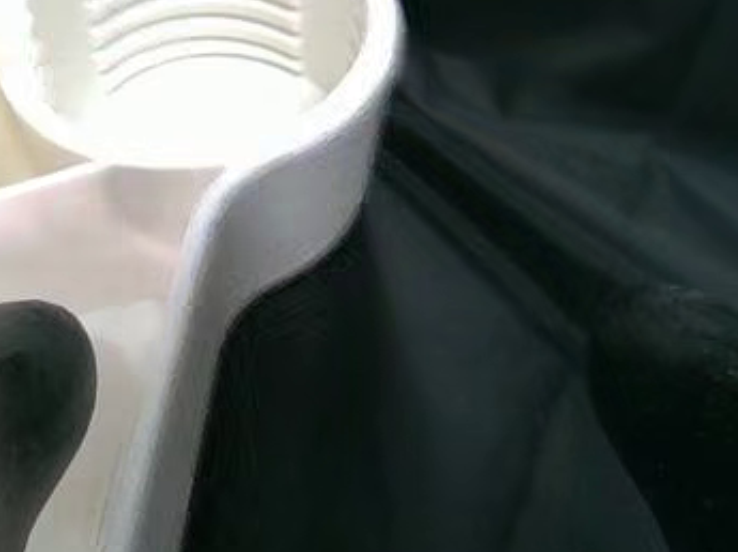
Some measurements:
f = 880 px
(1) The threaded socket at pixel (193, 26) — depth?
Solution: 5.8 inches
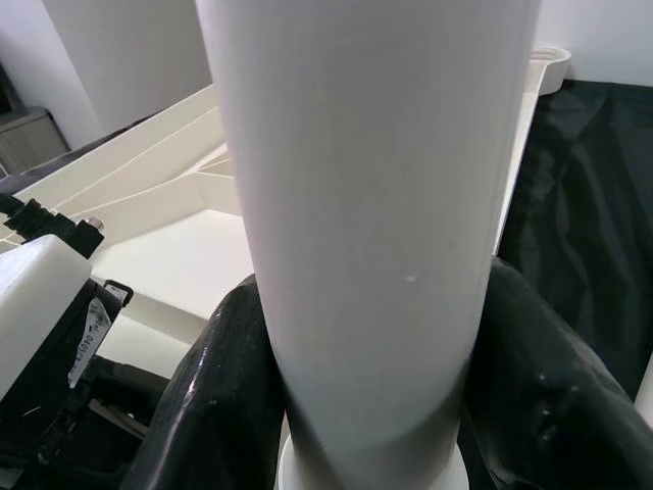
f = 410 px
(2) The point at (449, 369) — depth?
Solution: 2.4 inches
